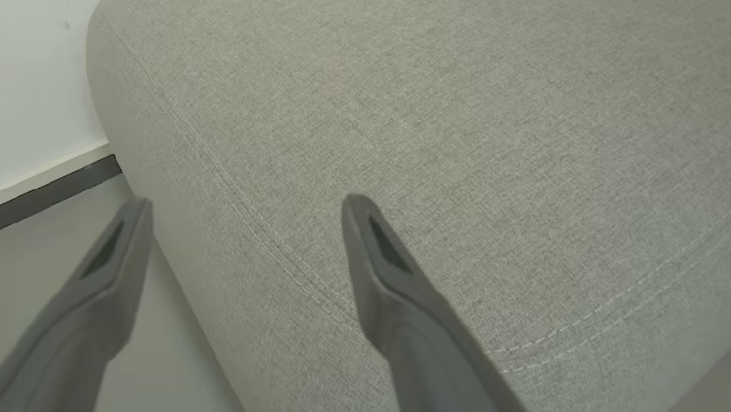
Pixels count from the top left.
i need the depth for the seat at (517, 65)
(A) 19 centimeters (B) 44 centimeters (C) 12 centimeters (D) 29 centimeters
(D) 29 centimeters
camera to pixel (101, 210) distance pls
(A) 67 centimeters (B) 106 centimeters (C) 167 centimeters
(A) 67 centimeters
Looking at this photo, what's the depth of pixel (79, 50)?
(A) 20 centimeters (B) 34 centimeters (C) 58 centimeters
(C) 58 centimeters
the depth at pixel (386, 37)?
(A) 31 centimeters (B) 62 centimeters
(A) 31 centimeters
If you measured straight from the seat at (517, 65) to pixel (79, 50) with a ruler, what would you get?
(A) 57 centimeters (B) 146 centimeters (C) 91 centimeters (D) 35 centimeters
(A) 57 centimeters
